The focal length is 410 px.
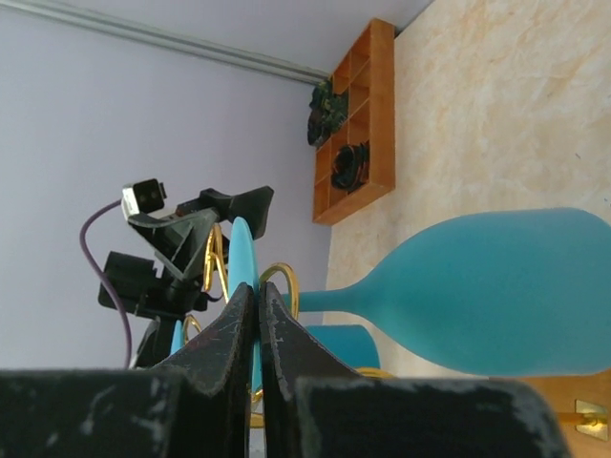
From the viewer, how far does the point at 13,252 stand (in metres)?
0.77

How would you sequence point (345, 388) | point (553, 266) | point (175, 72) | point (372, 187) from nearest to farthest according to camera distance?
point (345, 388)
point (553, 266)
point (372, 187)
point (175, 72)

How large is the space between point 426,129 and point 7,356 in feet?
2.85

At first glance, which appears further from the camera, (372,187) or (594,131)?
(372,187)

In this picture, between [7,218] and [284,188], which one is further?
[284,188]

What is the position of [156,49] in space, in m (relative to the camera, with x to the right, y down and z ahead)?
(-0.338, -0.406, 0.903)

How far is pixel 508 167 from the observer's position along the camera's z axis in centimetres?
49.9

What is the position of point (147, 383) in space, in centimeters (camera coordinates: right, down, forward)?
(-1.3, 1.2, 3.2)

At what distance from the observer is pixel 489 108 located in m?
0.54

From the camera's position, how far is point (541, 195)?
0.45 metres

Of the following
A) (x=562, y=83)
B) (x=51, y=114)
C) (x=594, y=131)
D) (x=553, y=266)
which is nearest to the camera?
(x=553, y=266)

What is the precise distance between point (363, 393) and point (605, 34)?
51.3 centimetres

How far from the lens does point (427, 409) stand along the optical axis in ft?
0.11

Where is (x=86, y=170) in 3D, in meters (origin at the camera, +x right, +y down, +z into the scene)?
(-0.461, -0.124, 0.829)

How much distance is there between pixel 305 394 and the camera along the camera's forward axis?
1.37 inches

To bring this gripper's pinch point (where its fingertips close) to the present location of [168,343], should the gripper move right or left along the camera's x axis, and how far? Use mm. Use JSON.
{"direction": "left", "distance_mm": 156}

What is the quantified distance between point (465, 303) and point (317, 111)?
2.758 feet

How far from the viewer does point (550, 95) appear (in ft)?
1.51

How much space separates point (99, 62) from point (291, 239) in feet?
1.89

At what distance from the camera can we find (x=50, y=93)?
0.82m

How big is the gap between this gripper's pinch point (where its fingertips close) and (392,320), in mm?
64

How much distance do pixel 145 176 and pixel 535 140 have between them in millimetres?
717

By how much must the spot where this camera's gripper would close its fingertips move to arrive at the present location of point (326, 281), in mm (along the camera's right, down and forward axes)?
(63, 97, 783)

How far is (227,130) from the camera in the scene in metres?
0.94

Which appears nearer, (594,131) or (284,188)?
(594,131)

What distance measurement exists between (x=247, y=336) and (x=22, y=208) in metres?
0.89

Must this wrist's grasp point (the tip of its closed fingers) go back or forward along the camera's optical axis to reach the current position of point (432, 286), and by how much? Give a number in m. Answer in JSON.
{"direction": "forward", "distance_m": 0.026}
